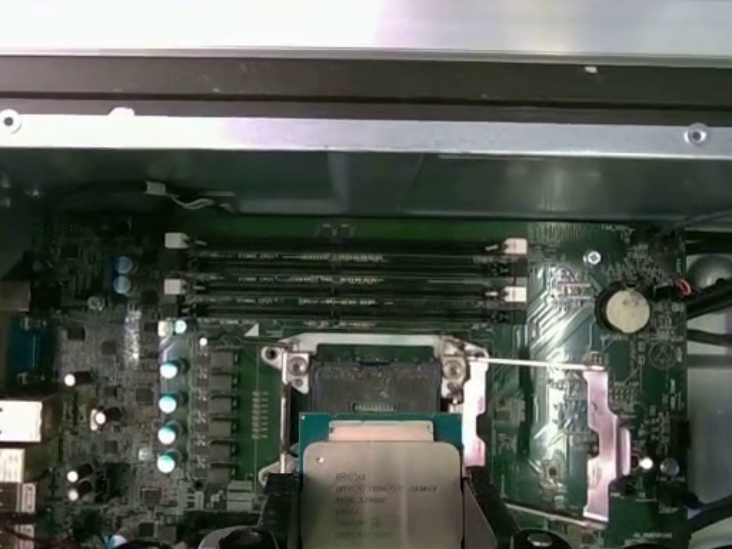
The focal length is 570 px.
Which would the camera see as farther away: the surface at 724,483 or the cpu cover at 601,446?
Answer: The surface at 724,483 is further.
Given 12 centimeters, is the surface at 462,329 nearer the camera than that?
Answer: no
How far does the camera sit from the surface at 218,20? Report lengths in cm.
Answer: Close to 28 centimeters.
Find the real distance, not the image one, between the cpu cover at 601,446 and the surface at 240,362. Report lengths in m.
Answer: Just about 0.15 meters.
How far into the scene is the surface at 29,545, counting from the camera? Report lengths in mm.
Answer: About 237 millimeters from the camera.
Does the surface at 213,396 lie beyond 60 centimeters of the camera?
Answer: no
